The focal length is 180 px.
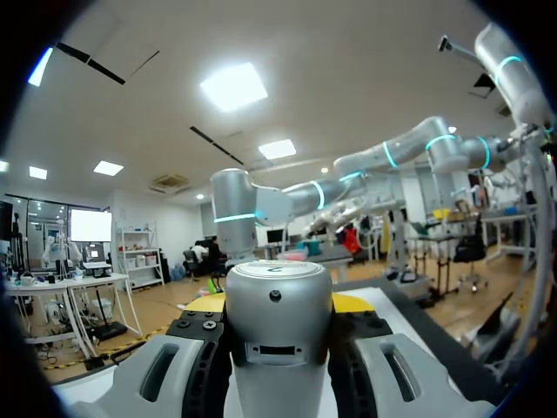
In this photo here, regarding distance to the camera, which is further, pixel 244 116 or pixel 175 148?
pixel 175 148

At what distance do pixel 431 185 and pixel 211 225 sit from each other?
654.7cm

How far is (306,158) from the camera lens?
395.0cm

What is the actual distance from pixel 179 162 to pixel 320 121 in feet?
8.753

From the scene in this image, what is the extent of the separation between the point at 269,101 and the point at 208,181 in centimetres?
298.2

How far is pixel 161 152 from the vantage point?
255.9cm

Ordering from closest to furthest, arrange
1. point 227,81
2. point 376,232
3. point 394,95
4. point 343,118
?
1. point 227,81
2. point 394,95
3. point 343,118
4. point 376,232

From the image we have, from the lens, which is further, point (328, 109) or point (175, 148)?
point (175, 148)

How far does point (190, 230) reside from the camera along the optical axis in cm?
533.6

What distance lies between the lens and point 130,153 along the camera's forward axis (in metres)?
2.227

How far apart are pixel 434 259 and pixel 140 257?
6.580 metres

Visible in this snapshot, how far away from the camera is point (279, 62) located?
1.402m

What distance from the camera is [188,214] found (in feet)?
17.737

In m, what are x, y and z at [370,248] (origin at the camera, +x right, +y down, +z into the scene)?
(2.177, 0.831, 4.173)

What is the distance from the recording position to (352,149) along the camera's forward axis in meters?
3.610

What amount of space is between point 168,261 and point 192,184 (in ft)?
7.572

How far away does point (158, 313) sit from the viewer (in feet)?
6.592

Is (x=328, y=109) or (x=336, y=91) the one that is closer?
(x=336, y=91)

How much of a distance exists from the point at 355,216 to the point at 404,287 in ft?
3.141

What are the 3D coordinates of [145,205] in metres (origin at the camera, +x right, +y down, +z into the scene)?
(-3.777, -0.255, 4.072)

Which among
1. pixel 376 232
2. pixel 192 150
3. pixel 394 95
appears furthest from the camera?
pixel 376 232

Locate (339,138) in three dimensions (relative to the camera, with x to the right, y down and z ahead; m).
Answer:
(1.079, -1.440, 3.159)

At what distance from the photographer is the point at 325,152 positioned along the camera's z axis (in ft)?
12.195
